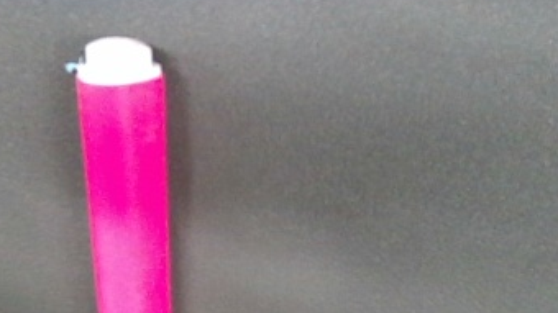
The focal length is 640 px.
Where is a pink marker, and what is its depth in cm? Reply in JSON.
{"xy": [120, 86], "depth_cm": 10.6}
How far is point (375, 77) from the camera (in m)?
0.114
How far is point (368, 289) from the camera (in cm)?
13.3
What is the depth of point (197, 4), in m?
0.113
